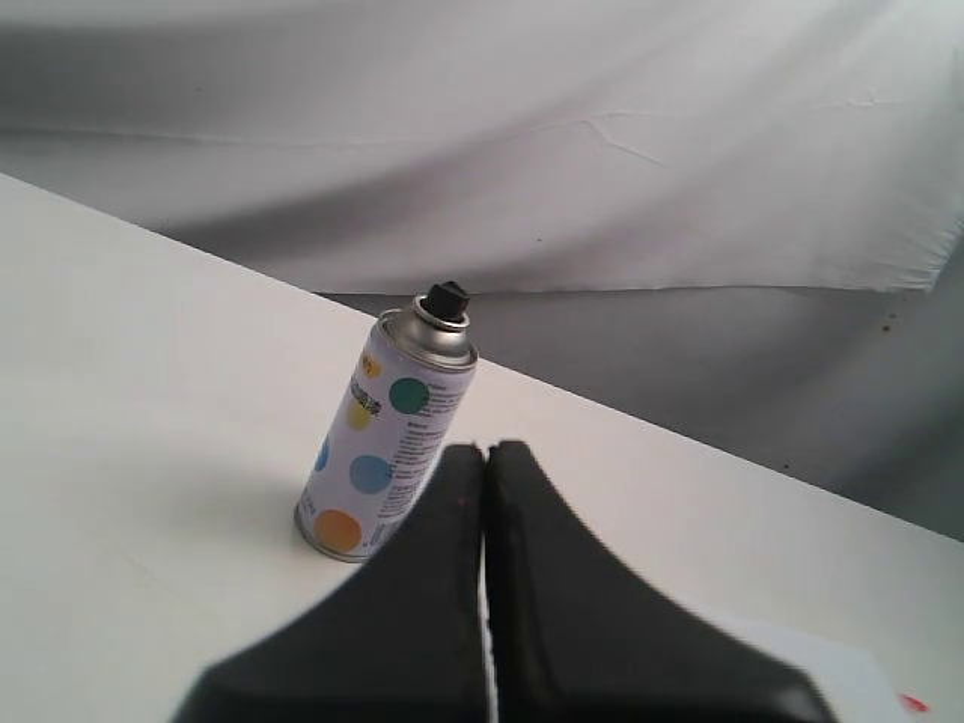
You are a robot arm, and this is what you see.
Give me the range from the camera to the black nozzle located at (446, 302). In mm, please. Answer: About 378 millimetres
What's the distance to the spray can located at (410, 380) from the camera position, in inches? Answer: About 14.5 inches
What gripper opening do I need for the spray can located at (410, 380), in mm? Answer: About 56 millimetres
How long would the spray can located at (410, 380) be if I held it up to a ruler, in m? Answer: About 0.163 metres
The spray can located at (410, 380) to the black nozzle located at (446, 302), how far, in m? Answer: About 0.044 metres
